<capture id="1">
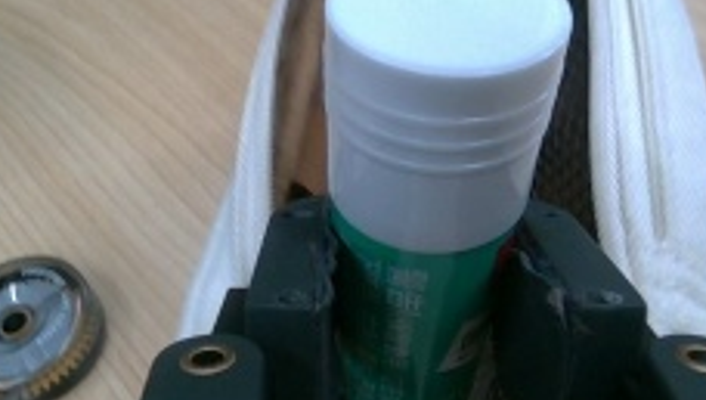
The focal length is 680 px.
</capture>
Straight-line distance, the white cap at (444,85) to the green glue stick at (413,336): 3.7 cm.
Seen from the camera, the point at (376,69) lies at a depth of 6.8 cm.
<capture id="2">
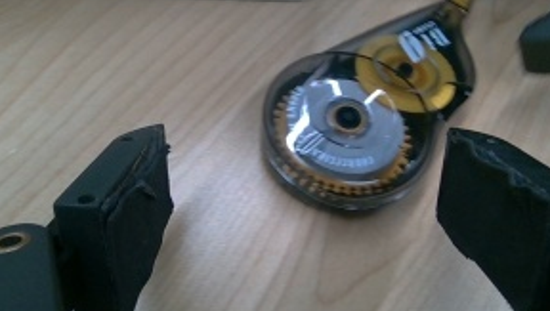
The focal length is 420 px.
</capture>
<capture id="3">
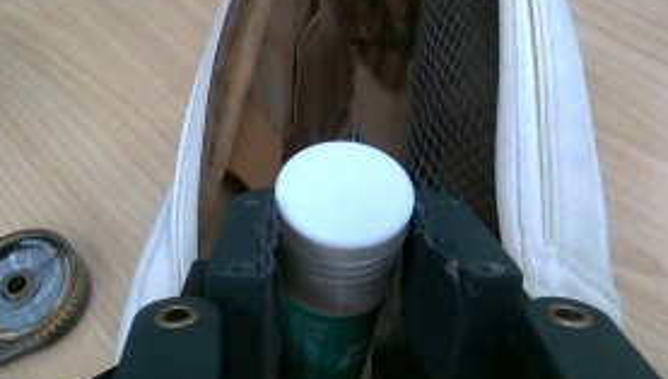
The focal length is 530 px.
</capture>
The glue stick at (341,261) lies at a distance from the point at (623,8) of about 28.4 cm.
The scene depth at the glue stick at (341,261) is 8.6 cm.
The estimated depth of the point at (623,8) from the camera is 29.6 cm.
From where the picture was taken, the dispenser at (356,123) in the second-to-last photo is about 12.0 cm away.
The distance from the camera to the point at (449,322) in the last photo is 7.7 cm.
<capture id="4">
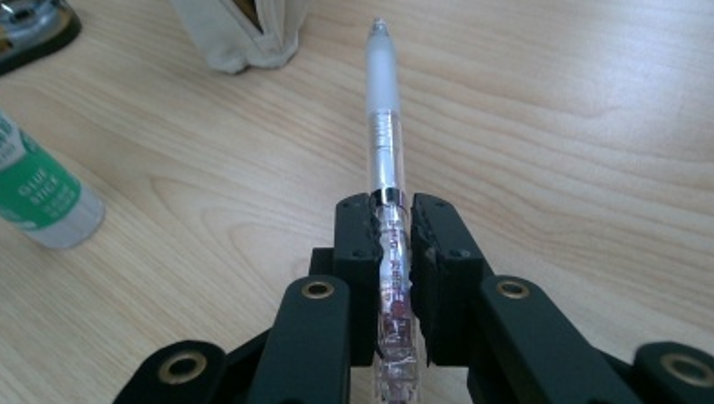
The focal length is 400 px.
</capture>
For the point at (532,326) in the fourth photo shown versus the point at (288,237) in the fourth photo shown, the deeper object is the point at (288,237) in the fourth photo shown.
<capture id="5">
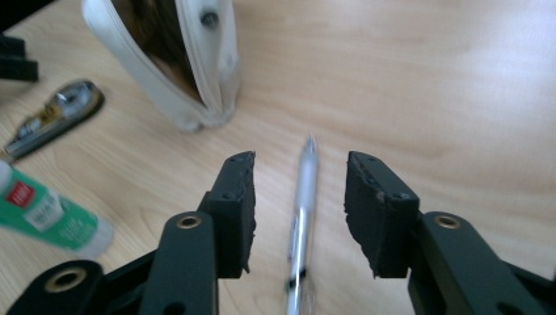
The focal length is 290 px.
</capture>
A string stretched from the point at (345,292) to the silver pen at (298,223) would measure 4.2 cm.
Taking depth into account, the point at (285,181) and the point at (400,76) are 11.8 cm apart.
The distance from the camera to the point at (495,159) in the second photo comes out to 7.8 cm.
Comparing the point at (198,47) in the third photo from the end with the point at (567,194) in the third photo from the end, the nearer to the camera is the point at (567,194) in the third photo from the end.
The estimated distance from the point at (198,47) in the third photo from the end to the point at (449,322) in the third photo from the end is 24.7 cm.
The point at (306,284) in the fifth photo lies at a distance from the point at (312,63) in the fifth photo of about 17.2 cm.
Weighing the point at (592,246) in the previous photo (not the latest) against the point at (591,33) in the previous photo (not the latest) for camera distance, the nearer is the point at (592,246) in the previous photo (not the latest).
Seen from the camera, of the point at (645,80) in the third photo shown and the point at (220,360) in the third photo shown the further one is the point at (645,80) in the third photo shown.
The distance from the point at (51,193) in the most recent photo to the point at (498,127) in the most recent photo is 25.5 cm.
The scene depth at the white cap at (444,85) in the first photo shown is 6.7 cm.
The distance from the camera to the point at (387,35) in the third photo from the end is 26.2 cm.
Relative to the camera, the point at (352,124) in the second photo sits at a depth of 12.0 cm.
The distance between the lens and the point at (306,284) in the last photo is 14.3 cm.
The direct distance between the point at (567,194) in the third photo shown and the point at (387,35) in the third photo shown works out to 17.6 cm.
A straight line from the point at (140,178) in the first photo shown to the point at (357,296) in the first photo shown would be 18.7 cm long.
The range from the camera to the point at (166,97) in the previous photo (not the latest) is 19.4 cm.
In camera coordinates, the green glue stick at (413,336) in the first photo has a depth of 9.0 cm.
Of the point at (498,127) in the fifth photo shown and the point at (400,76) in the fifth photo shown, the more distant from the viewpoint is the point at (400,76) in the fifth photo shown.
